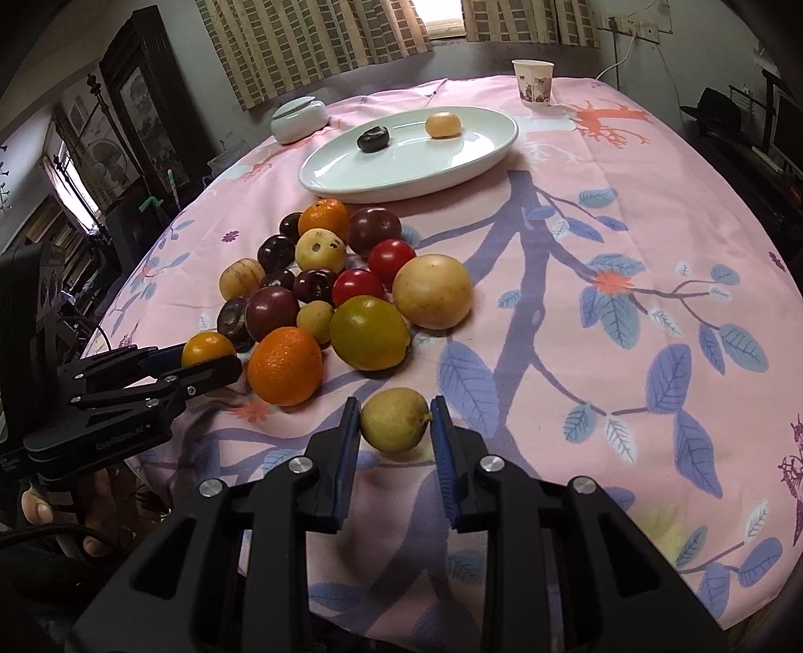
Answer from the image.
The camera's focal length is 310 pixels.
To put a marker next to the tan oval fruit at column 433, row 291 on the side farthest from the orange at column 285, row 365, should it go on the right or left of the tan oval fruit at column 433, row 291 in the photo? right
A bar sliding in from the right side of the image would reach which one last, the orange at column 285, row 365 or the tan oval fruit at column 433, row 291? the orange
